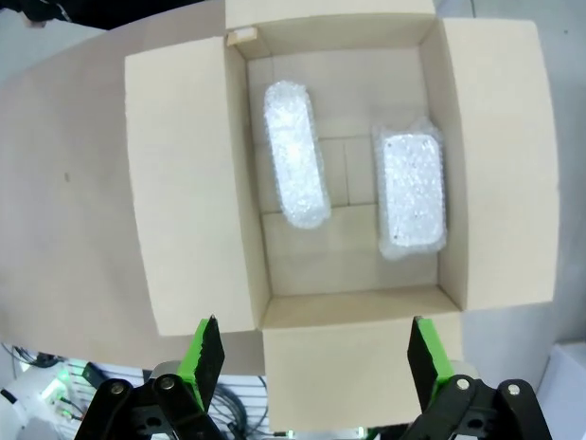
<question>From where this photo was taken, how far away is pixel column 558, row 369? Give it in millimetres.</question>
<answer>1236 mm</answer>
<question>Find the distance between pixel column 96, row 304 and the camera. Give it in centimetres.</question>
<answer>53.8 cm</answer>
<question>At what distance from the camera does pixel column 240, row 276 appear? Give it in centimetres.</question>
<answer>38.2 cm</answer>
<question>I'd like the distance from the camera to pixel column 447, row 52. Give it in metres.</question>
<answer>0.328 m</answer>
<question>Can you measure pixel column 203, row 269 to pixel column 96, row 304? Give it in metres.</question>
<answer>0.315 m</answer>
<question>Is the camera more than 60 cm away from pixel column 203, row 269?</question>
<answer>no</answer>
